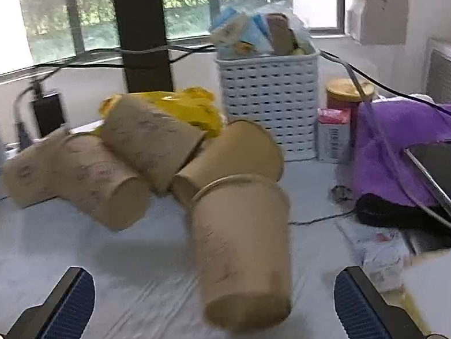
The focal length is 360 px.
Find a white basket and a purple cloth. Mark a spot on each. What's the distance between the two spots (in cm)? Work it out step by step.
White basket: pixel (271, 90), depth ≈ 33.2 cm
Purple cloth: pixel (406, 122), depth ≈ 31.5 cm
Offset across the image ≈ 13.9 cm
Depth offset = 33.2 - 31.5 = 1.7 cm
Straight-line distance = sqrt(offset across the image^2 + depth offset^2) = sqrt(13.9^2 + 1.7^2) = 14.0 cm
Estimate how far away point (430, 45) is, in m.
1.800
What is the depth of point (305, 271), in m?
0.250
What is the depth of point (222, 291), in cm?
18.6
